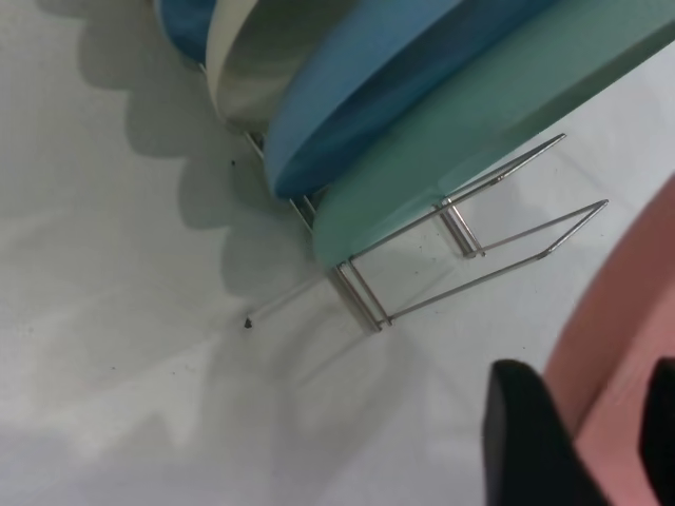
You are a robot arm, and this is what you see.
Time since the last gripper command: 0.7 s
Which one is more in the foreground, point column 170, row 412 or the teal-green plate near column 496, row 116?
=> teal-green plate near column 496, row 116
In this image, is point column 292, row 459 over 49 cm away from the camera? (Y/N)
=> N
Where along the depth axis is the blue plate near column 369, row 95, counting from the camera? Give it in centimetres.
=> 20.9
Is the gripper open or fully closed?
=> It is not fully closed, as its two fingers are visibly apart.
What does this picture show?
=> Colourful plates stand in a metal wire rack on a pale surface, with a blurry pink, round-edged object and black gripper fingers at the lower right.
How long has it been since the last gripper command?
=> It has been 0.7 s since the last gripper command.
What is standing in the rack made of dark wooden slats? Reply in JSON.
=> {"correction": "The rack is made of shiny metal wire, not dark wooden slats", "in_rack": "plates"}
